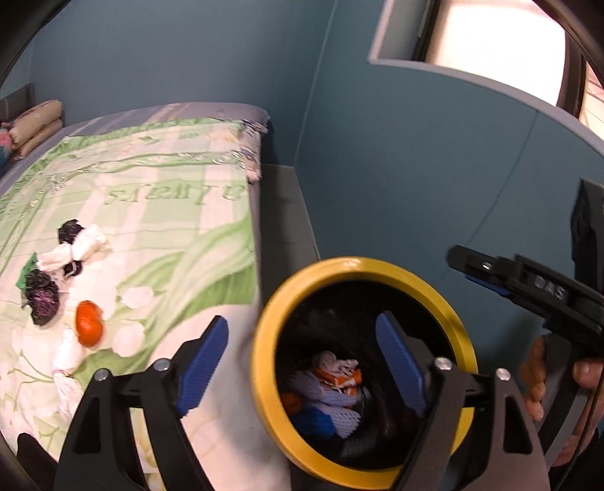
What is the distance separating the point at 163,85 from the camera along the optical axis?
3.432 feet

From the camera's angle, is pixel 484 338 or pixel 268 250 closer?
pixel 484 338

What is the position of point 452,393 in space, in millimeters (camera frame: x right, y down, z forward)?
(51, 46, 56)

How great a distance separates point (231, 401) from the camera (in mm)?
206

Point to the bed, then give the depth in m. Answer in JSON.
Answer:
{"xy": [170, 211], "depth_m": 0.387}

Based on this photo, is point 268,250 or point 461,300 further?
point 268,250

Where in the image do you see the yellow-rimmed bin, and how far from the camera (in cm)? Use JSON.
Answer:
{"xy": [264, 362], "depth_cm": 18.2}

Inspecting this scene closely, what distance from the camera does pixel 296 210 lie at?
1319 millimetres

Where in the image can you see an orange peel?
[90, 328]

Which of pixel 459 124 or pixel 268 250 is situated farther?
pixel 268 250

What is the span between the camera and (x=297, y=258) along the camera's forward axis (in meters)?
1.050

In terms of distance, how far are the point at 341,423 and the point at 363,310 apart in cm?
22.7

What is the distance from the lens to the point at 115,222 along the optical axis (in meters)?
0.342

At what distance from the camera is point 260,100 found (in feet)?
4.289

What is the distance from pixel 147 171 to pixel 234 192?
0.258m

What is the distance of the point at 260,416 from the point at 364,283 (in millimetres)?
208

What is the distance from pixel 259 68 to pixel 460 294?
63.82 inches

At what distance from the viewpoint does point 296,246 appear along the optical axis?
1104 mm

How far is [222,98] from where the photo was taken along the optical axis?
1244 millimetres

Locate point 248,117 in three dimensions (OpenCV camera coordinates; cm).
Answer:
(-28.4, -73.4, 104.4)
